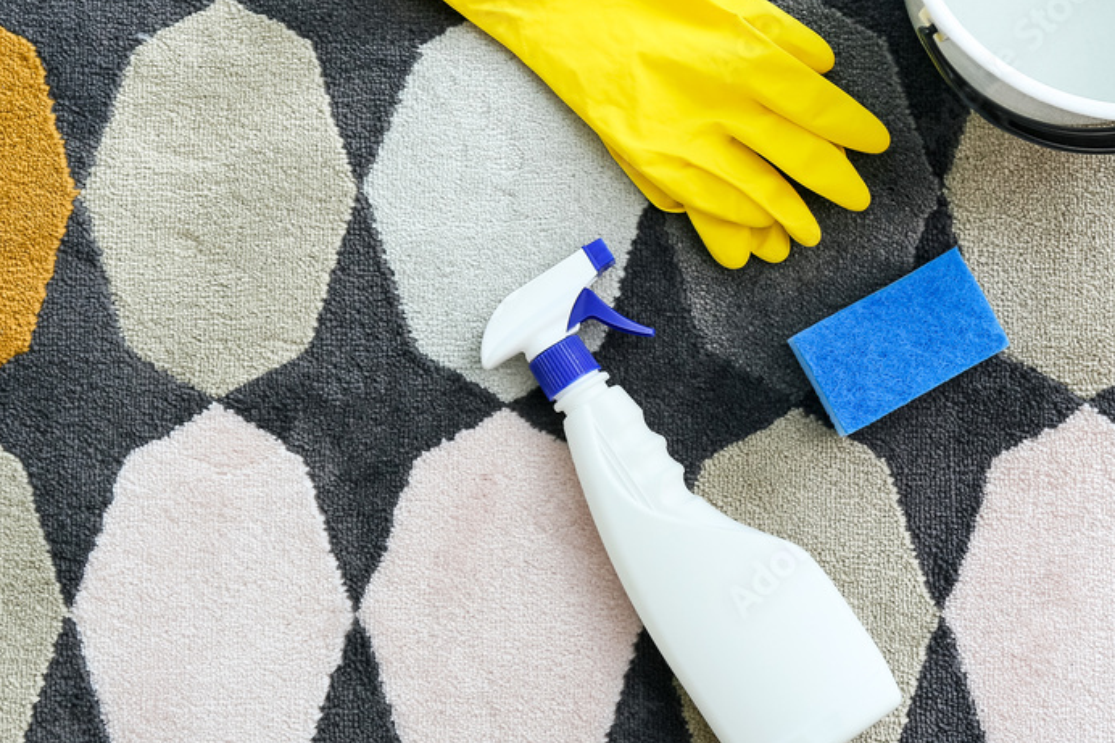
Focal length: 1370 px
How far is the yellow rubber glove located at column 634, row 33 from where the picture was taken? 708 mm
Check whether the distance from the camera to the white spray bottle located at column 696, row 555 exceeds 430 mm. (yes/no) yes
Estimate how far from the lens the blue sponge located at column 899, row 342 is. 700 mm
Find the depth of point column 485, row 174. 724 mm
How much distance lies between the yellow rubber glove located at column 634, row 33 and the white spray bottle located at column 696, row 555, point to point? 267 mm
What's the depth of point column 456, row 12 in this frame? 731 mm
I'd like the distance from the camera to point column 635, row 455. 692 mm
